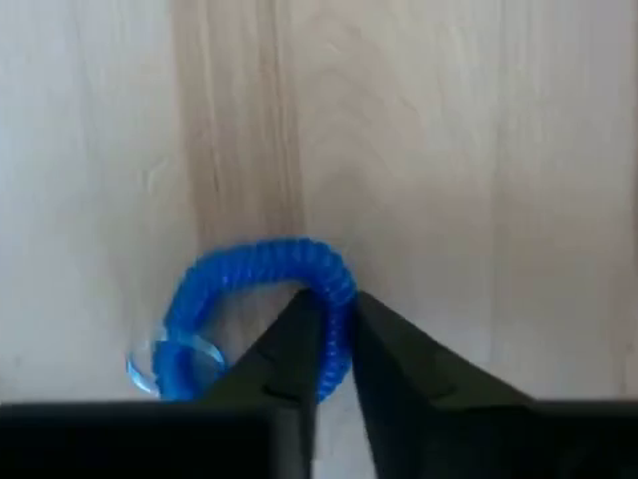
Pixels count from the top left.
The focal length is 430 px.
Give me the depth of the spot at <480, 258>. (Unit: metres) about 0.101 metres
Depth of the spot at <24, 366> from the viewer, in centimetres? about 10.2 centimetres
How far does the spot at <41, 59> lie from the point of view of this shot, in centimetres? about 8.5 centimetres
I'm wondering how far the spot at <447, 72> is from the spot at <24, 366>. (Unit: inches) about 4.7 inches
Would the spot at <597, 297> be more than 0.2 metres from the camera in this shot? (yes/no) no
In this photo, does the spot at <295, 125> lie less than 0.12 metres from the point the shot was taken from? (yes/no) yes
